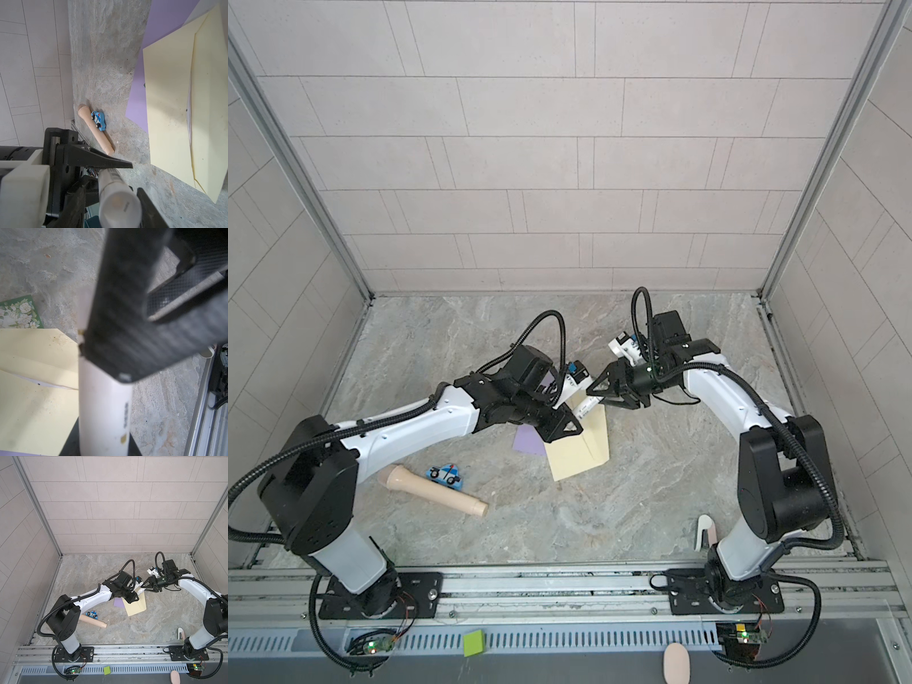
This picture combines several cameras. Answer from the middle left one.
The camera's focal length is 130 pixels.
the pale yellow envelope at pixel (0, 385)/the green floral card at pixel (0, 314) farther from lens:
green floral card
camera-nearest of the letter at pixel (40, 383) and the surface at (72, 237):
letter at pixel (40, 383)
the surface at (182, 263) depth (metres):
0.077
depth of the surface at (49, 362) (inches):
6.9
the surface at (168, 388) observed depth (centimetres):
26.9
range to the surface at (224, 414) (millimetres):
306
